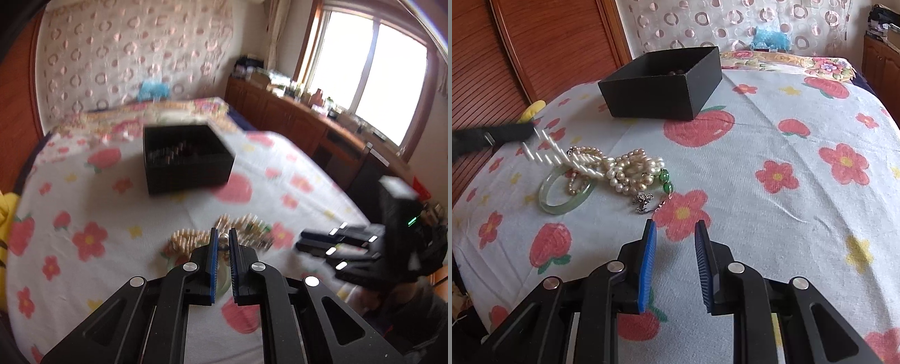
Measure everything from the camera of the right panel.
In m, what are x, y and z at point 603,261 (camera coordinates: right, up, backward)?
(-0.051, -0.057, -0.137)

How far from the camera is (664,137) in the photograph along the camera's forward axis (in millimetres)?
221

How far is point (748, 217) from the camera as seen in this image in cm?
13.9

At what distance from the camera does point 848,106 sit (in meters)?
0.201

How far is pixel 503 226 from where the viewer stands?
0.594ft

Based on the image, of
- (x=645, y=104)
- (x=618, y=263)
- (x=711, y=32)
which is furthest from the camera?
(x=711, y=32)

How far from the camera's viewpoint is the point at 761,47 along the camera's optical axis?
151.8cm

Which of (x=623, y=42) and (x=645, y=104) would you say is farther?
(x=623, y=42)

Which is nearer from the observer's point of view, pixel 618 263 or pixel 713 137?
pixel 618 263

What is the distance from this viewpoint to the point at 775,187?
150 mm

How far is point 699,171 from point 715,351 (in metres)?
0.135

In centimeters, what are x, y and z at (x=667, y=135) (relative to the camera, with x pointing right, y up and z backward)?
(-1.0, 5.0, -22.5)

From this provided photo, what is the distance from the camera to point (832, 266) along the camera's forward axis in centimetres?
9.8

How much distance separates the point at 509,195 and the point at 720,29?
2.117m

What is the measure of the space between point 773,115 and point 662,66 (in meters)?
0.199

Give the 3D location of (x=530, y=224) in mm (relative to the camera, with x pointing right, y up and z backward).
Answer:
(-147, -44, -175)

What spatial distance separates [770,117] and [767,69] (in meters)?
1.027

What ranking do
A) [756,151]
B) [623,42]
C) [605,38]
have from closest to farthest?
[756,151] → [605,38] → [623,42]

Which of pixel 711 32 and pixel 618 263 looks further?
pixel 711 32

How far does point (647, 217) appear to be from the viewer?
0.157m

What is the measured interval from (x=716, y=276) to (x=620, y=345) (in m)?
0.079

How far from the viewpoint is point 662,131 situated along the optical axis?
0.759 feet

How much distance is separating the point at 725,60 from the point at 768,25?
92.0 centimetres
